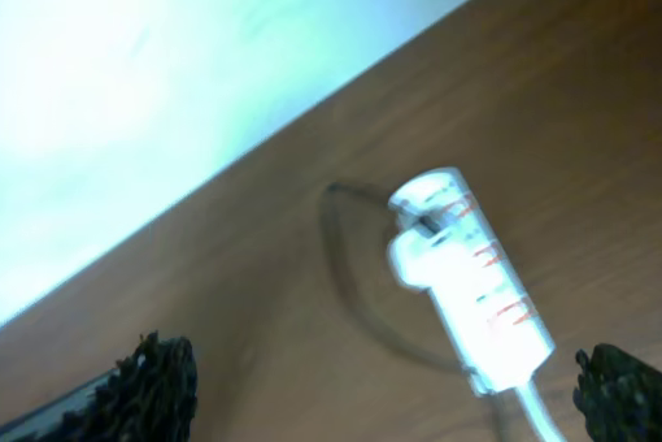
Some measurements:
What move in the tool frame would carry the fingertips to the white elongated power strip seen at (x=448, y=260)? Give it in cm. 4.5 cm to the right, then 12.3 cm down, then 24.2 cm forward
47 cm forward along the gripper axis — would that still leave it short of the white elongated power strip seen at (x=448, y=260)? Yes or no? no
